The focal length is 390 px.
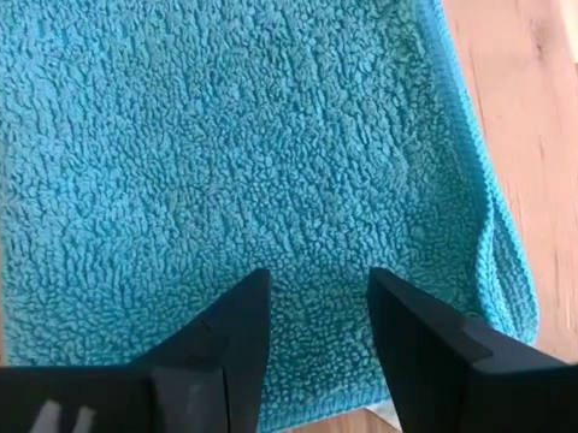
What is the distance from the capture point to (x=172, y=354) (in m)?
0.060

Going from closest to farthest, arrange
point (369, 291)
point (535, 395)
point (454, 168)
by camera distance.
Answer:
point (535, 395) → point (369, 291) → point (454, 168)

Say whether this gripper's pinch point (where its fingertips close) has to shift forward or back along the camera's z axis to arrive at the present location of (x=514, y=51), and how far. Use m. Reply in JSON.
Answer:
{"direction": "forward", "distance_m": 0.031}

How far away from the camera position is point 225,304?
8.0cm

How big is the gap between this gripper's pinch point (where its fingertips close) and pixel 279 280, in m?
0.013

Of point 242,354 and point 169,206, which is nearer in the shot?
point 242,354

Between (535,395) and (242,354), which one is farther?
(242,354)

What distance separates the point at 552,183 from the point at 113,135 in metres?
0.144

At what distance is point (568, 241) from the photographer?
12.7 cm

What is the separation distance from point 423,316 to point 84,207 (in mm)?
101

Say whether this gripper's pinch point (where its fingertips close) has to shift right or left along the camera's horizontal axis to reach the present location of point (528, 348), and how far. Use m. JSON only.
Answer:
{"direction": "right", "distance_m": 0.030}

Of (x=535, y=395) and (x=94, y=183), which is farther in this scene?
(x=94, y=183)

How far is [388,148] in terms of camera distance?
0.410 feet

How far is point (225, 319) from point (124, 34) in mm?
107

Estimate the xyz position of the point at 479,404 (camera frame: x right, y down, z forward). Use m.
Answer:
(0.028, 0.027, 0.056)

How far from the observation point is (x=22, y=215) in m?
0.117

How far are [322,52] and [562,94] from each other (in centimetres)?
8.6

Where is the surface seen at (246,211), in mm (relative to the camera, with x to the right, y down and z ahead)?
(-13, -2, 120)

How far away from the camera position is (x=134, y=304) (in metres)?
0.114

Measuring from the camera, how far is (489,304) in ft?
0.379

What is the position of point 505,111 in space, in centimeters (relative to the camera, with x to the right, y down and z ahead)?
(7.5, -3.6, 13.6)

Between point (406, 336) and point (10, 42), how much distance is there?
0.490 ft

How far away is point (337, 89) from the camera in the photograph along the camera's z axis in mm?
128

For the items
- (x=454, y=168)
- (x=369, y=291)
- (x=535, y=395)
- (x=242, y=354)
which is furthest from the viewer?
(x=454, y=168)

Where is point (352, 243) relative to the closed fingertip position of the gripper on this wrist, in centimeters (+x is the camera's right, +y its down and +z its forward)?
(1.0, -1.1, 1.0)

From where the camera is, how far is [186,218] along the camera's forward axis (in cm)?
11.9
